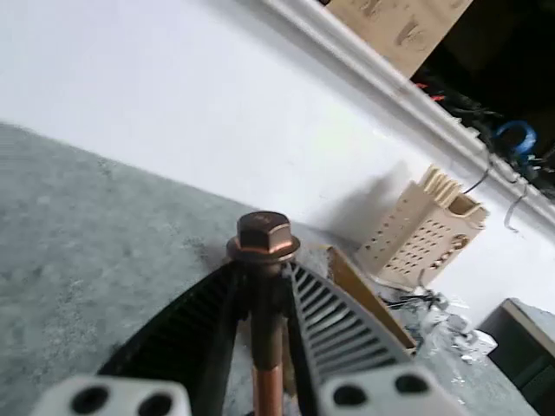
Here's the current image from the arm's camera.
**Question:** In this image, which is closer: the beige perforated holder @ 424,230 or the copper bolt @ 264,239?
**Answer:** the copper bolt

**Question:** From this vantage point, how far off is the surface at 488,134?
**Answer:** about 74.2 centimetres

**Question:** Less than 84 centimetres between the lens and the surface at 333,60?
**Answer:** yep

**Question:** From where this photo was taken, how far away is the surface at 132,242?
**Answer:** about 35.2 centimetres

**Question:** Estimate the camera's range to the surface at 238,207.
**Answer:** about 54.7 centimetres

